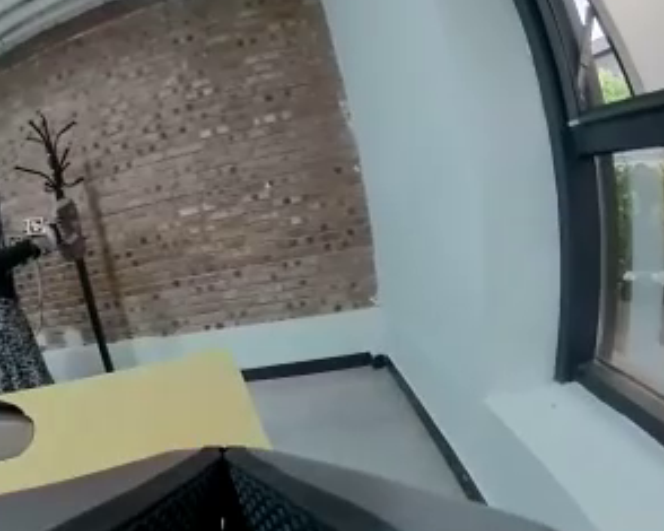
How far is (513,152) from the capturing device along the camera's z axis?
852mm

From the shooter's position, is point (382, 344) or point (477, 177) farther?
point (382, 344)

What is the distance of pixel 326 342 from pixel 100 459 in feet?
5.78

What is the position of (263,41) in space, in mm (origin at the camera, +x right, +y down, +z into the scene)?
(-318, -1263, 1724)

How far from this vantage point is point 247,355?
6.511ft

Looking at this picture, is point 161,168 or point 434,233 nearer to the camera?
point 434,233

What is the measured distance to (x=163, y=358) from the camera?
6.267ft

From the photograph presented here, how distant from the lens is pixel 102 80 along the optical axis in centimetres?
158.6

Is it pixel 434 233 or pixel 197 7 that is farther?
pixel 197 7

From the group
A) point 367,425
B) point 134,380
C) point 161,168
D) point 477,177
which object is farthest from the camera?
point 161,168

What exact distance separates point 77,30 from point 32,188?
1.08 m

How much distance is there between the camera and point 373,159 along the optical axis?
5.451 ft

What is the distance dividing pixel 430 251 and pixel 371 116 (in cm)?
71.2

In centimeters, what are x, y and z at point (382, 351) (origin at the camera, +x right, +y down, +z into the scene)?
(30.9, 49.9, 204.4)

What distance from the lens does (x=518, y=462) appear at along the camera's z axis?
773mm

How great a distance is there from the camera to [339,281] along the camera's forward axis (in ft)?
6.53

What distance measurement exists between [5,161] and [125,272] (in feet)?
3.85

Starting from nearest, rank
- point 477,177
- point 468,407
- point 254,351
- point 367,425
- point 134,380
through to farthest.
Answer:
point 134,380
point 477,177
point 468,407
point 367,425
point 254,351

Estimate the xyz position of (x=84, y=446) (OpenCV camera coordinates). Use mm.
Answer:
(-303, 238, 325)

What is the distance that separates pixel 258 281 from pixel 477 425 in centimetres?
132.9

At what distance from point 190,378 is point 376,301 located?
1.61 m

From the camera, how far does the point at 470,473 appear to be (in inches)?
40.30

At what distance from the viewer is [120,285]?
1794mm
